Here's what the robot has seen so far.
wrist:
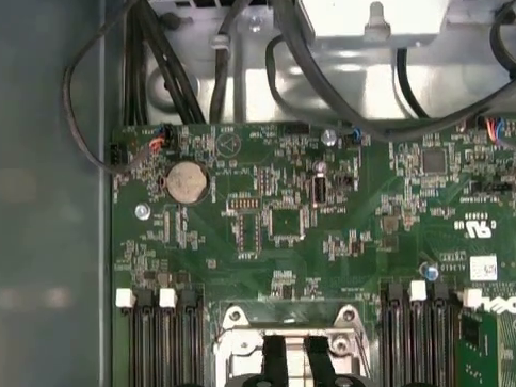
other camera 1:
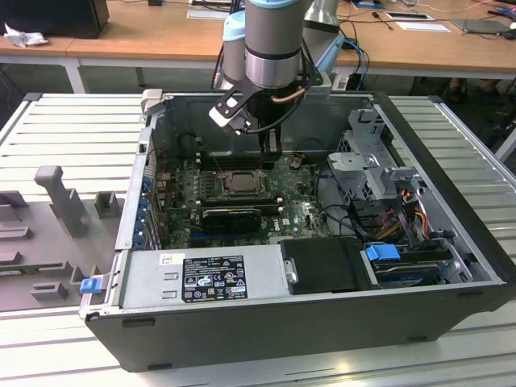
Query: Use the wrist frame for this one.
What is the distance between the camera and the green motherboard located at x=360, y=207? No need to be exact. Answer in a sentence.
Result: The estimated depth of the green motherboard located at x=360, y=207 from the camera is 208 mm.
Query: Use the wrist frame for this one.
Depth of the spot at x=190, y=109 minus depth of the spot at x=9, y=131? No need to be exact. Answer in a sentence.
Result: How much farther the spot at x=190, y=109 is than the spot at x=9, y=131 from the camera: 83 mm.
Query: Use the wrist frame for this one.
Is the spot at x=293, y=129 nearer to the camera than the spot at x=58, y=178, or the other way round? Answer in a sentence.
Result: Between the spot at x=58, y=178 and the spot at x=293, y=129, the one closer to the camera is the spot at x=58, y=178.
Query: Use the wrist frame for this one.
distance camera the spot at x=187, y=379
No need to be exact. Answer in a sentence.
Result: Looking through the camera, the spot at x=187, y=379 is about 209 mm away.
